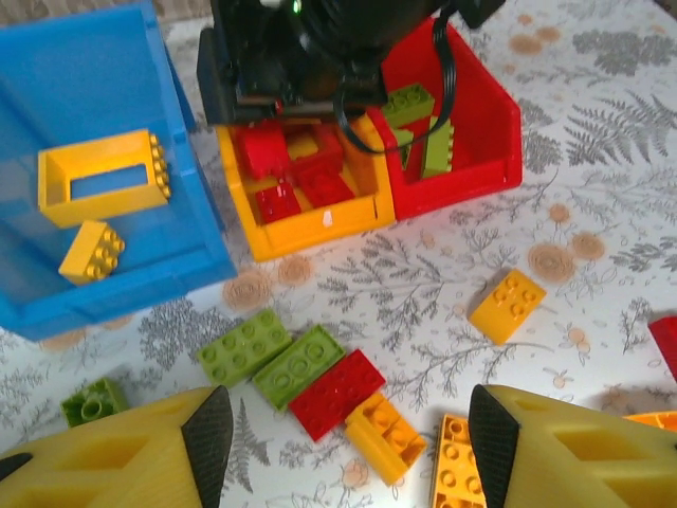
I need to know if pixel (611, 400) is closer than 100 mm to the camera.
No

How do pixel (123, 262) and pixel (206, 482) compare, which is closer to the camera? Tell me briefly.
Pixel (206, 482), I think.

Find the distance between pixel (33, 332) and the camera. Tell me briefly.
Pixel (33, 332) sits about 280 mm away.

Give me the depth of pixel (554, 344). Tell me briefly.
Roughly 320 mm from the viewpoint.

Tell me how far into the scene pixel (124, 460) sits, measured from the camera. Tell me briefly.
72 mm.

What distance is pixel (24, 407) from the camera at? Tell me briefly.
About 295 mm.

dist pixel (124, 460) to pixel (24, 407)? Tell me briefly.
Close to 303 mm.

